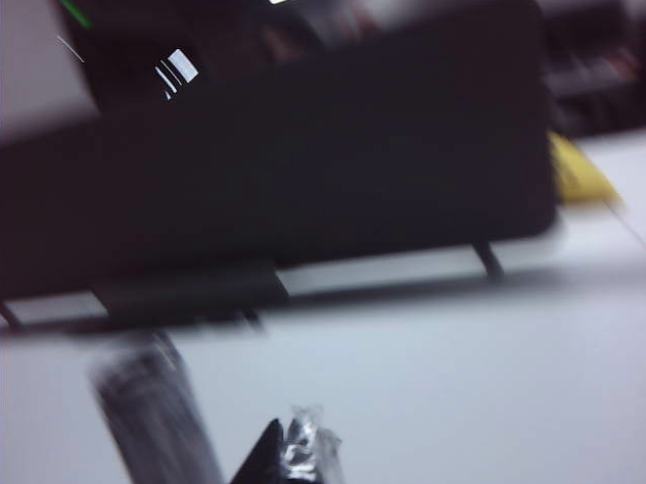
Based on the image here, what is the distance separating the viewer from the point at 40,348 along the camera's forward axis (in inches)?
30.42

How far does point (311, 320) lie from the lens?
25.14 inches

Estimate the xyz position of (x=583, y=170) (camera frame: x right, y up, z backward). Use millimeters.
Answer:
(452, 125, -804)

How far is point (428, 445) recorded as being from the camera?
37.5cm

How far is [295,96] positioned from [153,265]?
0.40m

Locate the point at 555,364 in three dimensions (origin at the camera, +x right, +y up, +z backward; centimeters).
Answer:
(21.7, -11.4, -43.3)

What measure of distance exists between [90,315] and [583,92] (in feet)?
11.07

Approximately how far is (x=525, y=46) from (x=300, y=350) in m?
0.46

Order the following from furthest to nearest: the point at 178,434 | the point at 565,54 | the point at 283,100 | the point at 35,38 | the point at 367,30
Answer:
the point at 565,54 → the point at 35,38 → the point at 283,100 → the point at 367,30 → the point at 178,434

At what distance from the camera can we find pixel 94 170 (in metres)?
0.79

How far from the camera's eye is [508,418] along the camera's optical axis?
38.2cm

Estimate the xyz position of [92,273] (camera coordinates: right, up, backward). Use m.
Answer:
(-0.428, -0.058, -0.875)

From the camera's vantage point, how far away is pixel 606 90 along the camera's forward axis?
301.9 centimetres

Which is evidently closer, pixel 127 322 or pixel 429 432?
pixel 429 432

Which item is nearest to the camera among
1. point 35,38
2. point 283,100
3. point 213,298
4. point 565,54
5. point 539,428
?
point 539,428

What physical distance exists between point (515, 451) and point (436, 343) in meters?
0.17

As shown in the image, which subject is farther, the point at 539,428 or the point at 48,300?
the point at 48,300

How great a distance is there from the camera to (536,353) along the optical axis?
45.3 centimetres

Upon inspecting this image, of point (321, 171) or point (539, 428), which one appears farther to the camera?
point (321, 171)

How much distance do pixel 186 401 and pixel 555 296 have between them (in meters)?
0.43

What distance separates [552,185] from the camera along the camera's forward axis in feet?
2.00

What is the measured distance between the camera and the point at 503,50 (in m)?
0.56

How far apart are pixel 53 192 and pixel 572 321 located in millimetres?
833
